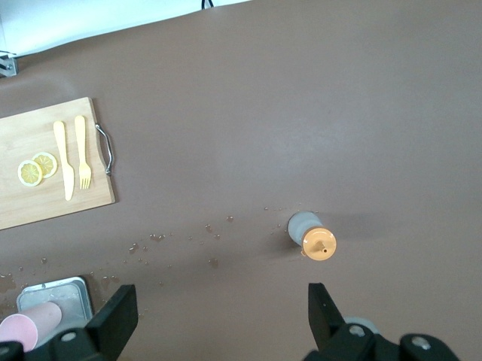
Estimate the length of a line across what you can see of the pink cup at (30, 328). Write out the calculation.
Real span ≈ 6.5 cm
Opposite edges: (24, 310), (36, 342)
Span in the image = sqrt((36 - 24)^2 + (342 - 310)^2) = 34 px
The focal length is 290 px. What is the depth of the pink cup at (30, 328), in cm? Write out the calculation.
Depth = focal length * real span / span in the image = 290 * 6.5 / 34 = 55.4 cm
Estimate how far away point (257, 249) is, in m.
0.630
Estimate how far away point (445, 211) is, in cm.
60.6
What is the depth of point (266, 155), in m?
0.628
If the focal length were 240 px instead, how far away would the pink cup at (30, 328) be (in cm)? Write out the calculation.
Depth = focal length * real span / span in the image = 240 * 6.5 / 34 = 45.9 cm
